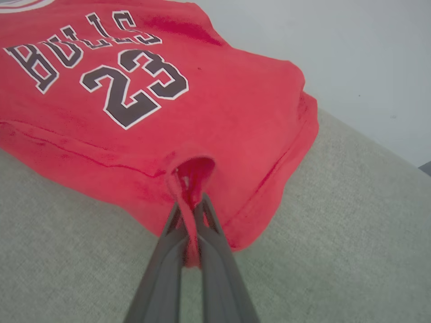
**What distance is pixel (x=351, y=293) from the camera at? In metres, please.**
0.181

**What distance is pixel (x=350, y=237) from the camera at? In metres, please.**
0.207

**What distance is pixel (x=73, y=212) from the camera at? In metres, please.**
0.158

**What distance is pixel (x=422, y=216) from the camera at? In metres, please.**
0.245

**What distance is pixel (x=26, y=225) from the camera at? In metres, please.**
0.148

